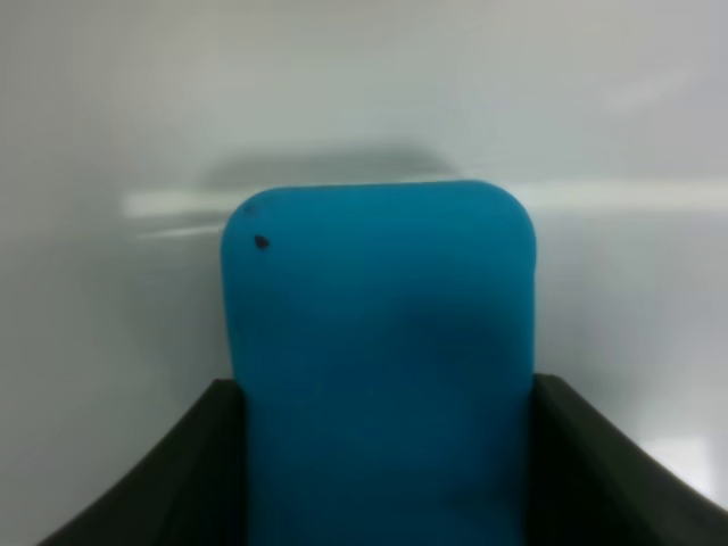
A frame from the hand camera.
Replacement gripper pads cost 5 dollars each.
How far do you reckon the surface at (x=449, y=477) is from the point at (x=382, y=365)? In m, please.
0.023

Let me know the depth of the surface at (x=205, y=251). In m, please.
0.145

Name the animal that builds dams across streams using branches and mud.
The beaver

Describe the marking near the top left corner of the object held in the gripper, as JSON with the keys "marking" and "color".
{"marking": "small spot", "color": "black"}

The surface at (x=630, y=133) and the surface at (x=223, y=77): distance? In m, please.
0.086

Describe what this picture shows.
A close-up of a blue block-like object with rounded corners between two dark gripper fingers, in front of a blurry, shiny grey surface.

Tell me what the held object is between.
Two dark gripper fingers

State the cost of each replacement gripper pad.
Each replacement gripper pad costs 5 dollars.

